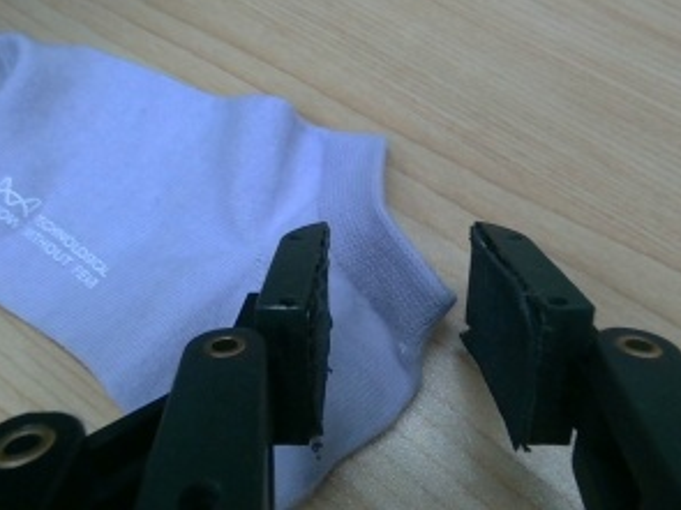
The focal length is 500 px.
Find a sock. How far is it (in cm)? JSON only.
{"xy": [105, 190], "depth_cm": 13.9}
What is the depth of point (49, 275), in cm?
12.6
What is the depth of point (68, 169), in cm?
14.2
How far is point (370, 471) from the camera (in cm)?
10.1
